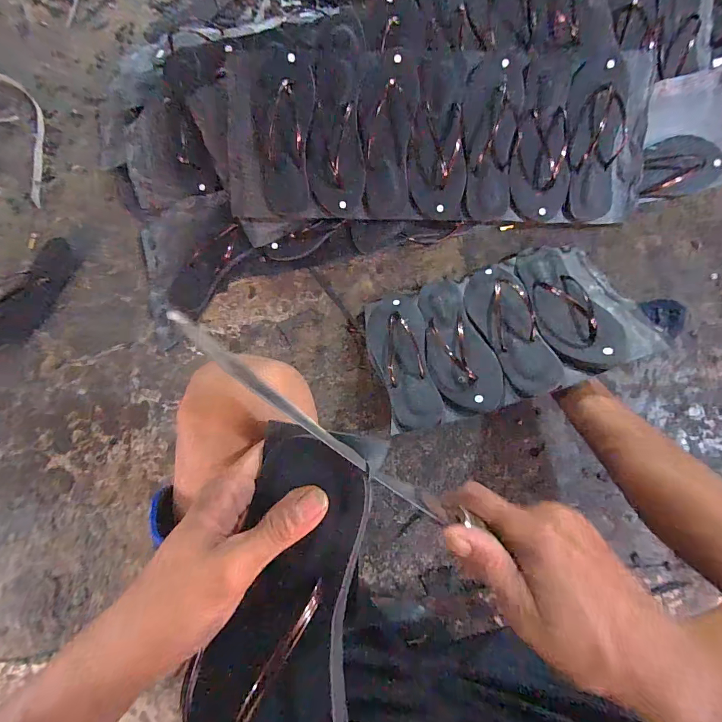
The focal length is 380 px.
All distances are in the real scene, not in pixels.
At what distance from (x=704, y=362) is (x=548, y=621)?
2.084 feet

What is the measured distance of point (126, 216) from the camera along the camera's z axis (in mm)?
776

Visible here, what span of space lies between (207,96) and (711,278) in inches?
37.46

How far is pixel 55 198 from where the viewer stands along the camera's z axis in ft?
2.717

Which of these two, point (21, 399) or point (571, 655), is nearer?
point (571, 655)

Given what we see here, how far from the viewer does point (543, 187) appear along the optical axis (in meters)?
0.649

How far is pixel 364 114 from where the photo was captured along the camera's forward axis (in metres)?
0.637

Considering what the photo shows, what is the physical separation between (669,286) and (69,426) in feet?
3.646

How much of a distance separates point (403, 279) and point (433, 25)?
0.412m

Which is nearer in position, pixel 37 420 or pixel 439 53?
pixel 439 53

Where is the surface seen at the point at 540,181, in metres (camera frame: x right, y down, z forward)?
(0.309, -0.309, 0.647)

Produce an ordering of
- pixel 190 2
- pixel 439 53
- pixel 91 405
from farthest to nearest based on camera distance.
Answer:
pixel 190 2 → pixel 91 405 → pixel 439 53

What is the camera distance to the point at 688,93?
63.6 centimetres

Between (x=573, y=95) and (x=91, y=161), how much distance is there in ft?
3.141

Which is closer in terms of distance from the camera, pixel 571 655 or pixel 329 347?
pixel 571 655

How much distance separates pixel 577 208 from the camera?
0.657 metres

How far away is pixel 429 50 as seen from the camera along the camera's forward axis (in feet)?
2.034

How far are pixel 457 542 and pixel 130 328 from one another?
2.394ft

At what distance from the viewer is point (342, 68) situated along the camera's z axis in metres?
0.620

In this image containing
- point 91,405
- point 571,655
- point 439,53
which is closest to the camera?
point 571,655

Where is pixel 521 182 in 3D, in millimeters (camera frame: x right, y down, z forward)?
(280, -311, 655)

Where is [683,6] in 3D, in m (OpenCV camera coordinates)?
(0.529, -0.582, 0.616)

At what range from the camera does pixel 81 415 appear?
711 mm
